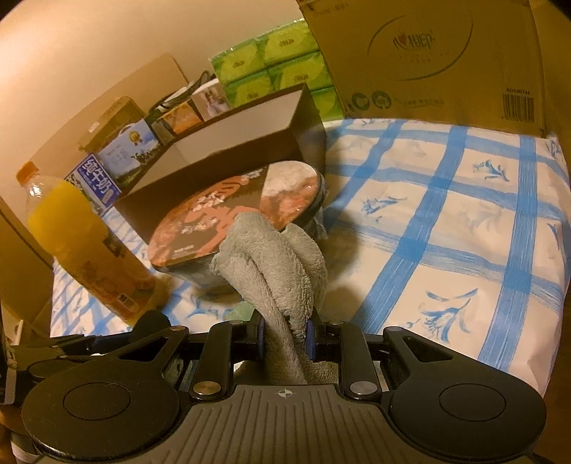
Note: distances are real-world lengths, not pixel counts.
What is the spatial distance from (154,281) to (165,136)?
2.165 feet

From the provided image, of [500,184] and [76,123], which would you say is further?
[76,123]

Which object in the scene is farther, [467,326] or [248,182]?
[248,182]

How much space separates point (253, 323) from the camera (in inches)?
4.05

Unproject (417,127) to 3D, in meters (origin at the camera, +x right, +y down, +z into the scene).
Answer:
(0.221, -0.198, 0.374)

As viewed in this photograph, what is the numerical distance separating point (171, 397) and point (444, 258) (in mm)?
244

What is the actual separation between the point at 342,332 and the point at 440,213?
0.760ft

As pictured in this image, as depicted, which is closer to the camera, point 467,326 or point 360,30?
point 467,326

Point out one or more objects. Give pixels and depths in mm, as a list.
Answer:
- grey-green towel [275,257]: 124 mm

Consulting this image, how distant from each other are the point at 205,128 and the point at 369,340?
1.839 ft

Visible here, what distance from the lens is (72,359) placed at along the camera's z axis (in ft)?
0.472

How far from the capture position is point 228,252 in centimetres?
13.9

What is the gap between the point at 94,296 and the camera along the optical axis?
0.284 meters

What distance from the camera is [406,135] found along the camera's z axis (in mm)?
374

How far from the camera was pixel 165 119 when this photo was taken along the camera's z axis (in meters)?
0.730

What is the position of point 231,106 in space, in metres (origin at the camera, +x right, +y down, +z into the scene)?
(-0.132, -0.345, 0.588)

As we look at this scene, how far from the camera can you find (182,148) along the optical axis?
0.565m

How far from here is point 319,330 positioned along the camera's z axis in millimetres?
97
